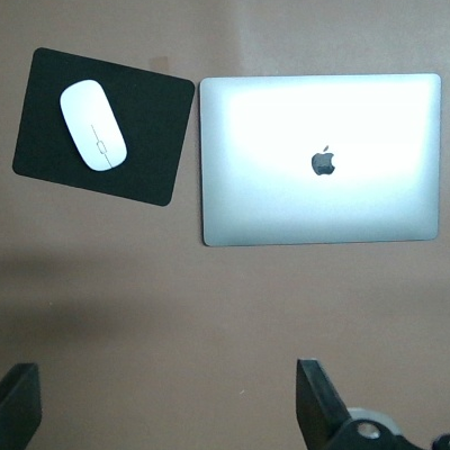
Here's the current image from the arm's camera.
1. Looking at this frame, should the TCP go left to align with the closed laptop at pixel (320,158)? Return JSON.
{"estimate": false}
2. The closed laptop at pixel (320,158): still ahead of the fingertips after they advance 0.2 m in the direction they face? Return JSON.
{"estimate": true}
